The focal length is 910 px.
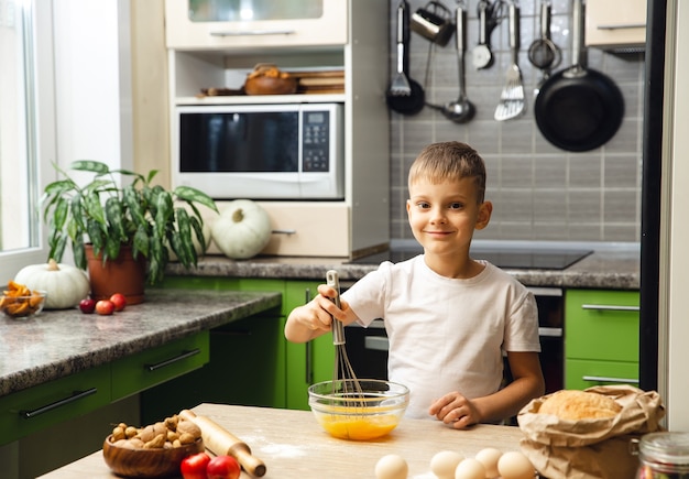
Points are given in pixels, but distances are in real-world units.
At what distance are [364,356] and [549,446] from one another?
1722 mm

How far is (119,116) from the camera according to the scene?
9.49 feet

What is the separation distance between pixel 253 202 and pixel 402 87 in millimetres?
752

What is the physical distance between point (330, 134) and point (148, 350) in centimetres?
108

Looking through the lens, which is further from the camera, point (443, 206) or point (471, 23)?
point (471, 23)

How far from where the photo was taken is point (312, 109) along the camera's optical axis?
299cm

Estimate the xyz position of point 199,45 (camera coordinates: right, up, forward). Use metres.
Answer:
(-0.49, 0.66, 3.09)

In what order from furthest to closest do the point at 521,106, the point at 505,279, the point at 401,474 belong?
the point at 521,106 > the point at 505,279 > the point at 401,474

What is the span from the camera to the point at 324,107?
2.97 metres

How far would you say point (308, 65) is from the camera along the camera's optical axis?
3.38m

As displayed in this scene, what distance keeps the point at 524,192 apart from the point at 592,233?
0.29 meters

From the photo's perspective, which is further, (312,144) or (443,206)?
(312,144)

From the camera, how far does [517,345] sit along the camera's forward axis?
5.36 ft

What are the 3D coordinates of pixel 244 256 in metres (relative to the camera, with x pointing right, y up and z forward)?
(-0.32, -0.05, 2.91)

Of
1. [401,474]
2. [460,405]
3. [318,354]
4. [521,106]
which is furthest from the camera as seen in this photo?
[521,106]

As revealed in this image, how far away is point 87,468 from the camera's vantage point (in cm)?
117

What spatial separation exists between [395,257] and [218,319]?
2.86 feet

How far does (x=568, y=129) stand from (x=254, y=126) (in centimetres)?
111

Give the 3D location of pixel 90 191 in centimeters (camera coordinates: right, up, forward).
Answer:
(-72, 14, 257)

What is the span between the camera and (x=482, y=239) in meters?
3.38

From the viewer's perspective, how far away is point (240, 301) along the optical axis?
8.65 ft

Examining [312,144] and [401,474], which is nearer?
[401,474]

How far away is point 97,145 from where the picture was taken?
115 inches
